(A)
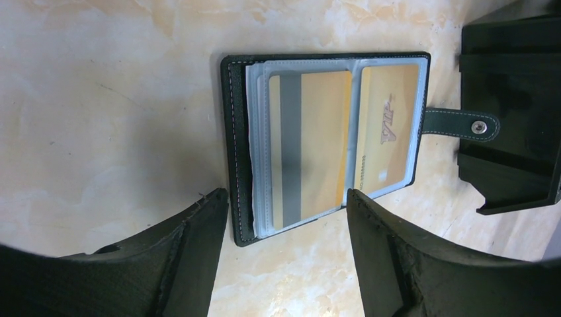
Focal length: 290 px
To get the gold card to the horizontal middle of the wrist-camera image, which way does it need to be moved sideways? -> left
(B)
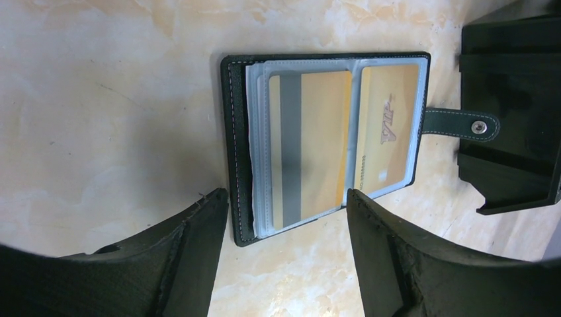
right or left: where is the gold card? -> right
